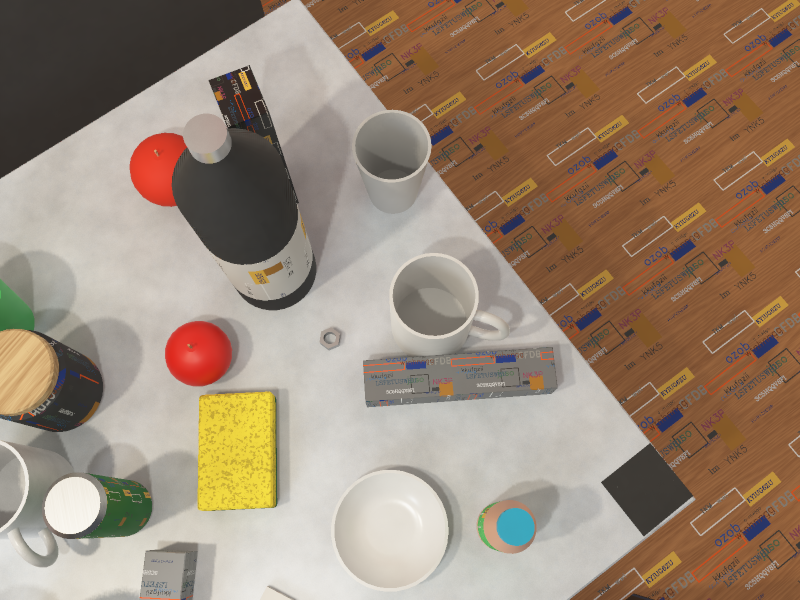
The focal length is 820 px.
please estimate depth for the tile at (x=647, y=489)
Use centimetres. Reply in plain English.

79.8 centimeters from the camera.

Please tell me the depth of the bowl at (x=389, y=530) as seen from the camera. Use centimetres. Reply in plain English.

Roughly 78.7 centimeters.

nearer the camera? the mug at (x=437, y=307) or the bottle at (x=244, y=212)
Reply in plain English.

The bottle sits closer.

Which one is closer up, point (x=340, y=549) or point (x=646, y=545)? Reply in plain English.

Point (x=340, y=549) is the nearer one.

